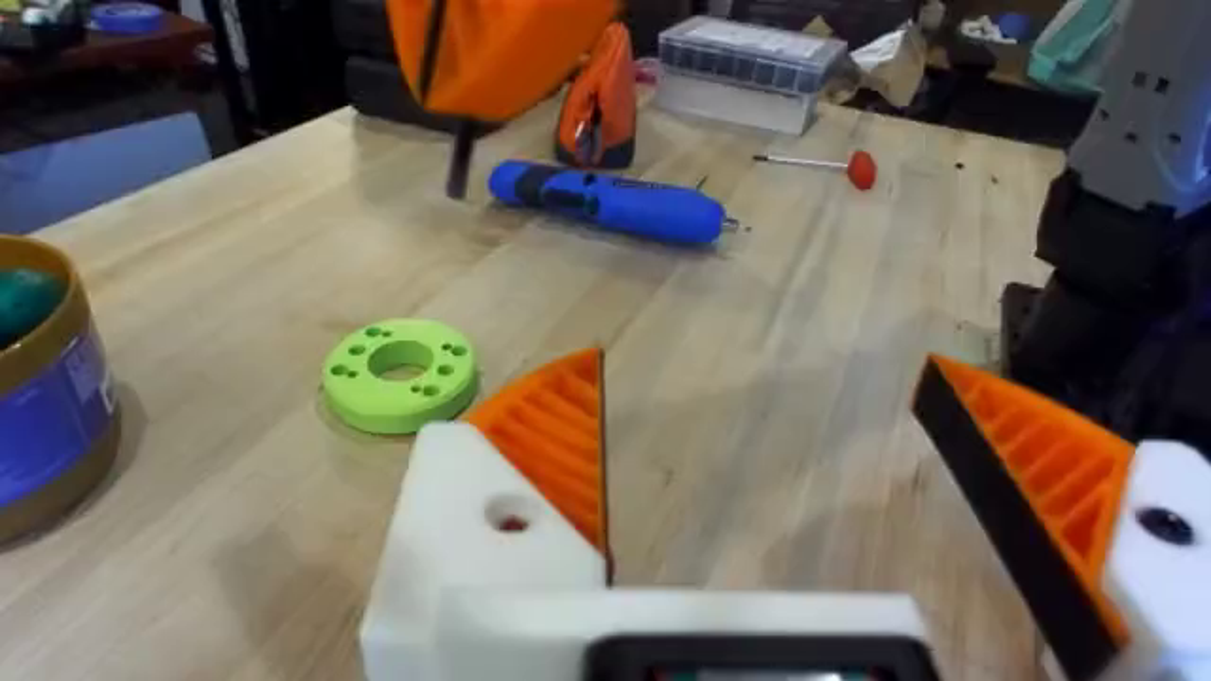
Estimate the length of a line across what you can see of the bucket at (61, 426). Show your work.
Real size ≈ 12.5 cm
Edge pixels: (60, 254), (60, 517)
Size in the image = 517 - 254 = 263 px
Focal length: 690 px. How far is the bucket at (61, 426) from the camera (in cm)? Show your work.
Depth = focal length · real size / size in the image = 690 · 12.5 / 263 = 32.8 cm
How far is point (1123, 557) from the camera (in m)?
0.132
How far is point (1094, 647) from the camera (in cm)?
13.5
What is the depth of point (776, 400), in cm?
43.0
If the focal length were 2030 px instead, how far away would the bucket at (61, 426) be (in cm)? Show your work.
Depth = focal length · real size / size in the image = 2030 · 12.5 / 263 = 96.5 cm
